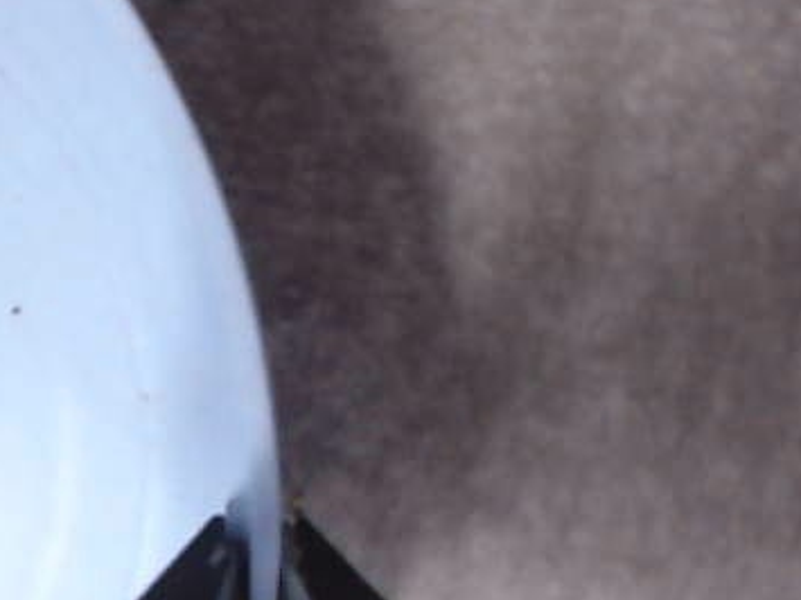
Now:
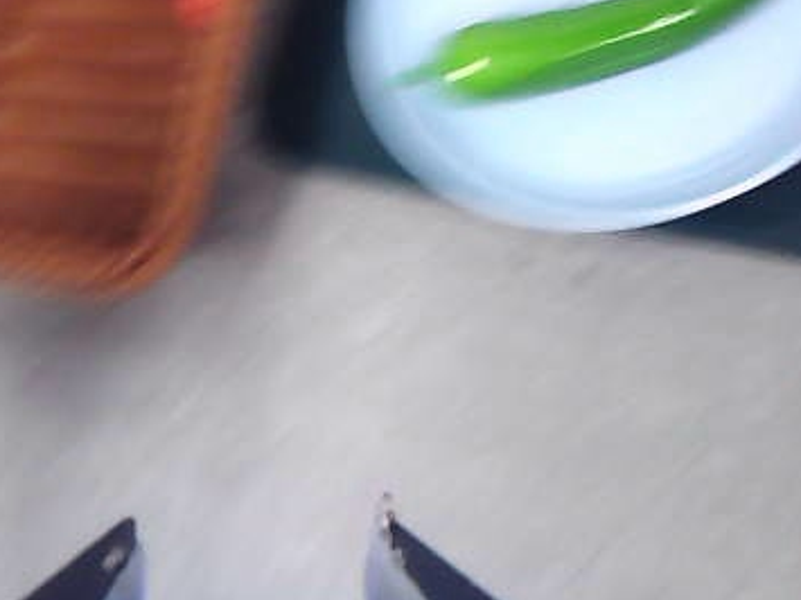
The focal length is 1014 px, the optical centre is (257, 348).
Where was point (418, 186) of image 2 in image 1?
out of view
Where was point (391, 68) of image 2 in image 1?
out of view
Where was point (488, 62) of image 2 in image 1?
out of view
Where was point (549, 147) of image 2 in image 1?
out of view
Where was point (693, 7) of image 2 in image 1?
out of view
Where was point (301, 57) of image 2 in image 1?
out of view
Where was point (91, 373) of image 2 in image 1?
out of view
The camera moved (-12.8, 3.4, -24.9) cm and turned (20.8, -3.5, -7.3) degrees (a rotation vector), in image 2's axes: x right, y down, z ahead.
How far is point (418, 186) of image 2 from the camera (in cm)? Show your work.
In image 1: out of view, so can't triangulate
Estimated depth ≈ 43.2 cm
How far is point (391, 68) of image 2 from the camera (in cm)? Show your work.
In image 1: out of view, so can't triangulate
Estimated depth ≈ 42.3 cm
